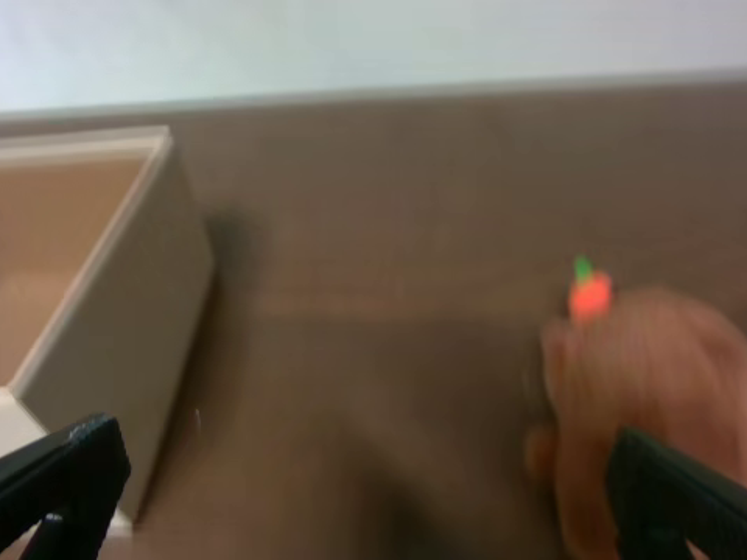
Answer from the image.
the brown plush at 659,371 distance (gripper tips):
14.3 cm
